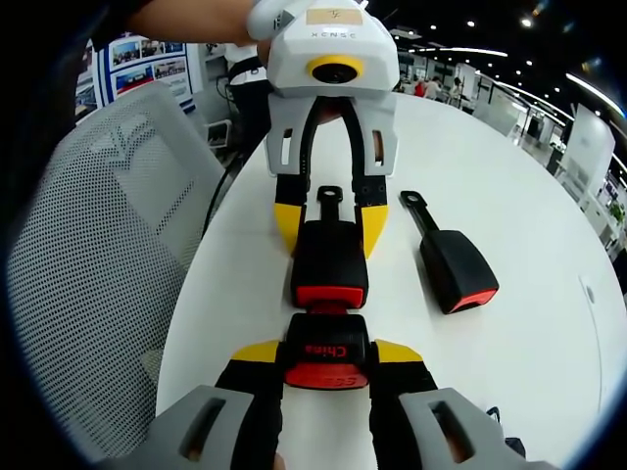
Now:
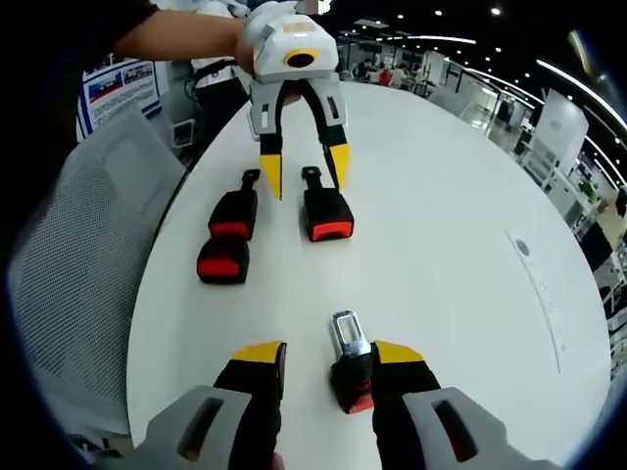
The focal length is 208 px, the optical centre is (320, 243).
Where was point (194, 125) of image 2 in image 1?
[230, 127]
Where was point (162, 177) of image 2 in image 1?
[195, 182]
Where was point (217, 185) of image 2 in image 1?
hidden
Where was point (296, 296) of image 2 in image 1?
hidden
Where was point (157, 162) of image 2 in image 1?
[189, 160]
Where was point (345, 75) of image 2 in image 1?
hidden
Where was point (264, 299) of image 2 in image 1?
hidden
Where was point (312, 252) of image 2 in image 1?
[441, 326]
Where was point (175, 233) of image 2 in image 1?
[217, 276]
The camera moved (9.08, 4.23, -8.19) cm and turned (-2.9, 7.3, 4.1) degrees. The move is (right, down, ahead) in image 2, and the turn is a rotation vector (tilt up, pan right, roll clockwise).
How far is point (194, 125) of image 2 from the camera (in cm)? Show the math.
In image 1: (230, 127)
Lens distortion: too large to triangulate
Depth by eye ≈ 125.2 cm
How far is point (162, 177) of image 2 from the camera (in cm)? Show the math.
In image 1: (195, 182)
Lens distortion: too large to triangulate
Depth by eye ≈ 28.0 cm
